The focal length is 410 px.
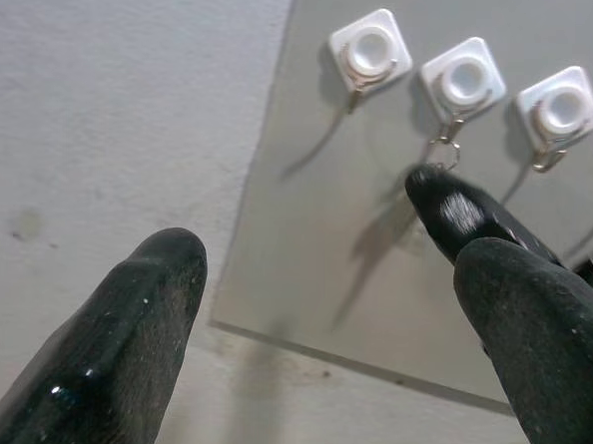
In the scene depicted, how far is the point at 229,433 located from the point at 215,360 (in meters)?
0.06

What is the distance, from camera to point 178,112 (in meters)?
0.27

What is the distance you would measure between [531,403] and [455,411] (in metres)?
0.26

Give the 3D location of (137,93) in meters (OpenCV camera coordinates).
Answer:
(-0.103, -0.084, 0.265)

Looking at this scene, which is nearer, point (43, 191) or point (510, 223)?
point (510, 223)

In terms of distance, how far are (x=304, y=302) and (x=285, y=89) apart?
0.472 feet

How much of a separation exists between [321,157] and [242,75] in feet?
0.24

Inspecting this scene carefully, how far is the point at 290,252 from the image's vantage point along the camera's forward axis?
278 millimetres

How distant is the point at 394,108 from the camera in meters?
0.25

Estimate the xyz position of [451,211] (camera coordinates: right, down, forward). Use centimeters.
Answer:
(6.5, -0.5, 16.9)

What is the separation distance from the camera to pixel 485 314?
89 mm

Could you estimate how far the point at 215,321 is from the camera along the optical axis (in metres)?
0.29

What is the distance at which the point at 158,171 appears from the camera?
0.902 feet

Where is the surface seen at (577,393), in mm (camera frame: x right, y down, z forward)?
(43, 26, 61)

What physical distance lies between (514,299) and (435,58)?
0.670 ft

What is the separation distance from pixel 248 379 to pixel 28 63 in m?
0.26

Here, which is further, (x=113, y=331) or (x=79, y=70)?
(x=79, y=70)

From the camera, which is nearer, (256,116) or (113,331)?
(113,331)

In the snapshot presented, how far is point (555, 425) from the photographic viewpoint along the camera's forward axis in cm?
6.7

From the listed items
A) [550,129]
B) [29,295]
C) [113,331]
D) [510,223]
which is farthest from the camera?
[29,295]

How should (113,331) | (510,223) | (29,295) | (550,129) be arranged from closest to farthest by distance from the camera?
(113,331) → (510,223) → (550,129) → (29,295)

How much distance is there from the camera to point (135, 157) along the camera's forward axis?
274 millimetres

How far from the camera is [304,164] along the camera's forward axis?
265 millimetres
